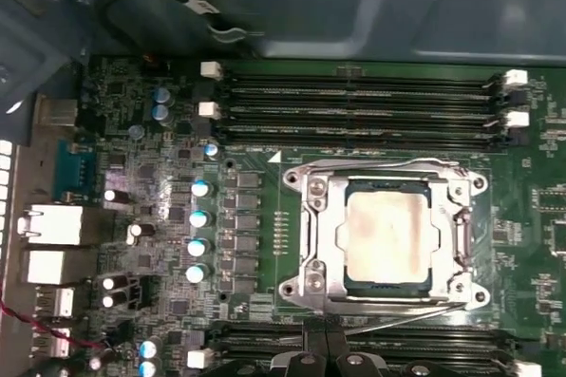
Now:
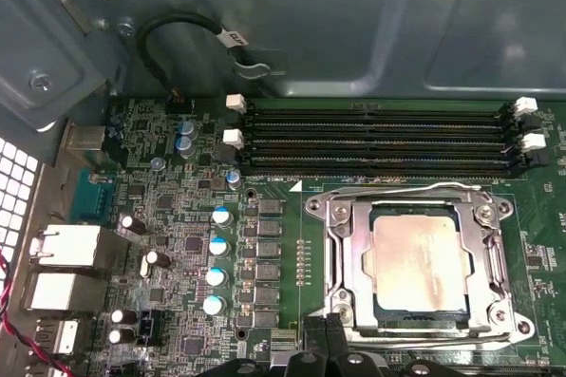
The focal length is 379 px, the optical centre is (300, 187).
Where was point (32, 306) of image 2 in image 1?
[28, 280]
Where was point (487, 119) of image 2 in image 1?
[475, 89]
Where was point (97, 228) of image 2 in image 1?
[79, 208]
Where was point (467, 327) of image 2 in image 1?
[428, 296]
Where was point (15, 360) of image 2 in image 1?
[21, 325]
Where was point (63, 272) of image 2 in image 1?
[52, 249]
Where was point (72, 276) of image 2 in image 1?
[62, 254]
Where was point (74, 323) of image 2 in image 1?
[70, 290]
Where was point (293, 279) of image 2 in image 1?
[271, 249]
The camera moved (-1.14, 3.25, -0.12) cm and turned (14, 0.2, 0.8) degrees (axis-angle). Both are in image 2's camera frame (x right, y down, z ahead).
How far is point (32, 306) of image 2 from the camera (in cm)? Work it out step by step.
Same point in image 1: (28, 280)
Lens distortion: small
Without the rotation = (28, 280) rotated by (-14, -0.2, -0.8) degrees = (1, 392)
Parallax in y = 392 - 306 = 86 px
Pixels from centre = 392 - 187 = 205 px
Depth = (focal length * move down - pixels from centre * move ahead) / parallax = (379 * 3.25 - 205 * (-0.12)) / 86 = (1231.75 - (-24.6)) / 86 = 1256.35 / 86 = 14.6 cm
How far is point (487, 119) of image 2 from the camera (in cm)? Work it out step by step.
Same point in image 1: (475, 89)
Lens distortion: small
Without the rotation = (475, 89) rotated by (-14, -0.2, -0.8) degrees = (467, 181)
Parallax in y = 181 - 119 = 62 px
Pixels from centre = 181 - 187 = -6 px
Depth = (focal length * move down - pixels from centre * move ahead) / parallax = (379 * 3.25 - (-6) * (-0.12)) / 62 = (1231.75 - 0.72) / 62 = 1231.03 / 62 = 19.9 cm
